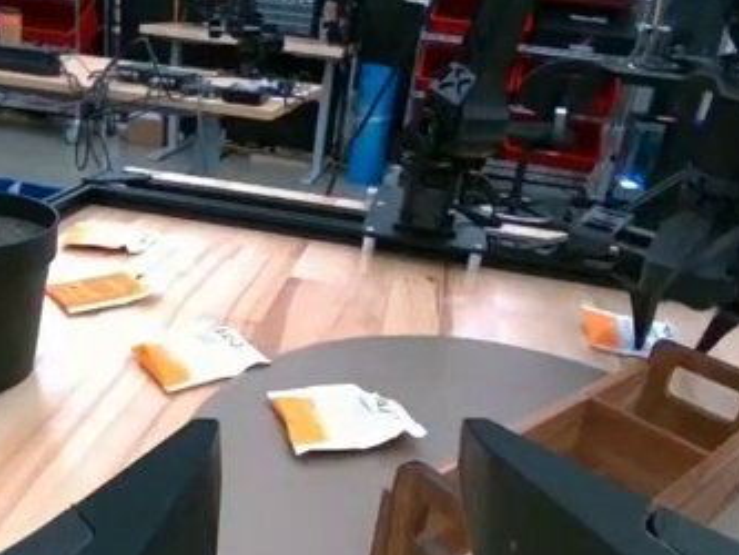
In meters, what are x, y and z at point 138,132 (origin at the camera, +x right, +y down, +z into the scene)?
(-1.316, -0.824, 4.004)

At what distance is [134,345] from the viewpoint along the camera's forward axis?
48.3 centimetres

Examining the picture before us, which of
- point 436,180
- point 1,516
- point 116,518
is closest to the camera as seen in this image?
point 116,518

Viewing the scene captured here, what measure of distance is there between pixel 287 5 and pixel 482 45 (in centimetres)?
358.0

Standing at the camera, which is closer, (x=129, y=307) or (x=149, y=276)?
(x=129, y=307)

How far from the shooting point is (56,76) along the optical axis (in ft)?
6.634

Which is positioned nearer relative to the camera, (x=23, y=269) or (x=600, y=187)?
(x=23, y=269)

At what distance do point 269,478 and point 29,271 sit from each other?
178mm

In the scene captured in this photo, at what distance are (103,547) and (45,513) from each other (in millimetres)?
293

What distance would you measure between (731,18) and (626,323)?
0.866 feet

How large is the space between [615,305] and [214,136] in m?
1.804

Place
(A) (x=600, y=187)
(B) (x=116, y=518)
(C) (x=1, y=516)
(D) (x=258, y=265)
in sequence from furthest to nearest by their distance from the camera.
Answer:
(A) (x=600, y=187)
(D) (x=258, y=265)
(C) (x=1, y=516)
(B) (x=116, y=518)

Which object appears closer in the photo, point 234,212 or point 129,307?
point 129,307

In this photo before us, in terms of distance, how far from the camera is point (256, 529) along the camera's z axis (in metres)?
0.327

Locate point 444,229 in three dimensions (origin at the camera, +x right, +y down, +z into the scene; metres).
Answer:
(0.074, -0.048, 0.760)

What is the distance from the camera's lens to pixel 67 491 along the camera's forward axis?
0.331 meters

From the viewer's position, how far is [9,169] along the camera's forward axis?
3425mm

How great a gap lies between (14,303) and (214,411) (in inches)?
5.14

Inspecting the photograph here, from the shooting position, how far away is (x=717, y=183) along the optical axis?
509 millimetres

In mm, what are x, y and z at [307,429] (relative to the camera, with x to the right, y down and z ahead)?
(-36, 87, 404)

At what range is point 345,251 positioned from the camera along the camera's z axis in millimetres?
737

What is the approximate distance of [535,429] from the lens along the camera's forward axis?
36.8cm

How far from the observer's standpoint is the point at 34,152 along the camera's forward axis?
149.51 inches
